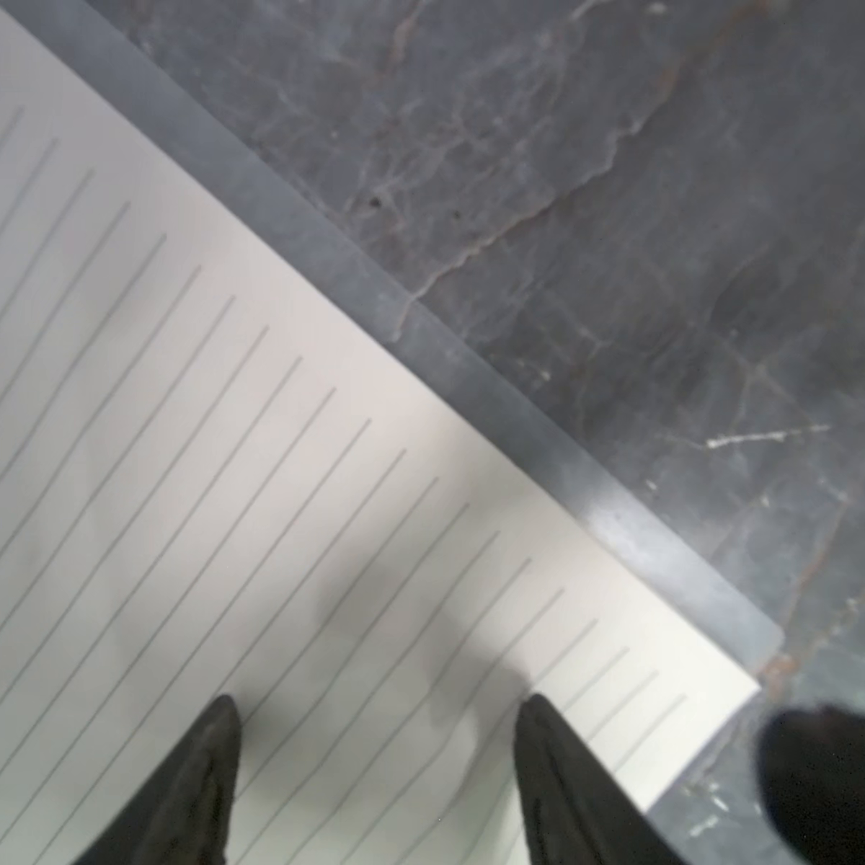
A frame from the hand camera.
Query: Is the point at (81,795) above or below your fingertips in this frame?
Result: below
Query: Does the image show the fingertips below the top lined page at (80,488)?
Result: yes
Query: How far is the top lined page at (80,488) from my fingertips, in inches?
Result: 2.8 inches
